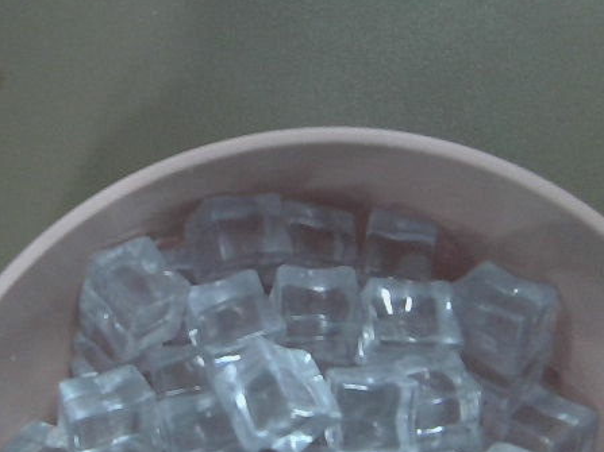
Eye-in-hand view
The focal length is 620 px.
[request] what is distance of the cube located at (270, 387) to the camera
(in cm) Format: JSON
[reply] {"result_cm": 16.4}
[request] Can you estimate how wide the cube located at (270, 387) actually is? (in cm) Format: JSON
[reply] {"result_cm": 2.8}
